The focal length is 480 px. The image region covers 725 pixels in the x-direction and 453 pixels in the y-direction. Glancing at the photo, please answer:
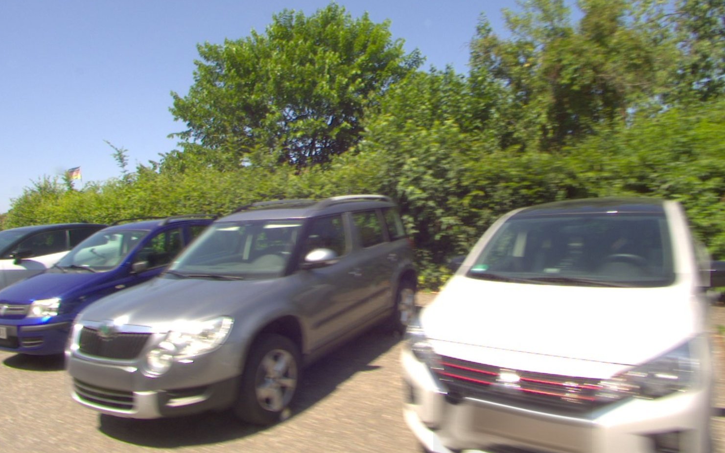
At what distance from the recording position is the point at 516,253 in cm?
443

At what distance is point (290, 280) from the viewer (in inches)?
153

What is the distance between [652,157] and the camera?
22.2 ft

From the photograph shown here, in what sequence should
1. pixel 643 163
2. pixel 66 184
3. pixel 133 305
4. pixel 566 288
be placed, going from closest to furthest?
pixel 566 288, pixel 133 305, pixel 643 163, pixel 66 184

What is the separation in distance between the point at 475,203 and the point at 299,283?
4.52 meters

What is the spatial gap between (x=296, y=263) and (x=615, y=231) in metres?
3.16

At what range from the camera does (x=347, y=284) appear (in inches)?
179

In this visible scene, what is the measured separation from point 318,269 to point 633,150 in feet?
19.6

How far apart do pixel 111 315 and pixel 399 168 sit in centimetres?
581

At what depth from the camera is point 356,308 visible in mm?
4698

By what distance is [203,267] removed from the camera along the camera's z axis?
456 centimetres

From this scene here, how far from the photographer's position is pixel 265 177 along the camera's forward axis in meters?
11.4

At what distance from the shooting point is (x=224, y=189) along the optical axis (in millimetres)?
11159

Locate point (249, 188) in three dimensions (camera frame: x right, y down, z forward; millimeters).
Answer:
(-2542, -830, 10813)

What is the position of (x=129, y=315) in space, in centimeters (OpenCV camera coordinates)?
(-163, 60, 333)

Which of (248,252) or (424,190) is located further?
(424,190)

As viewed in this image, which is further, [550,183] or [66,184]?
[66,184]

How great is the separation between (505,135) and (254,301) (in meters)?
11.0

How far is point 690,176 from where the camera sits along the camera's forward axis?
6223 mm

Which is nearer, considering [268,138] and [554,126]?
[554,126]

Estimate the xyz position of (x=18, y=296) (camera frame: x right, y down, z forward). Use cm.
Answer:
(-377, 74, 521)

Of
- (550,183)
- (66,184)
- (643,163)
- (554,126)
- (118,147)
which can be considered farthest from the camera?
(66,184)

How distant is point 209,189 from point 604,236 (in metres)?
9.01
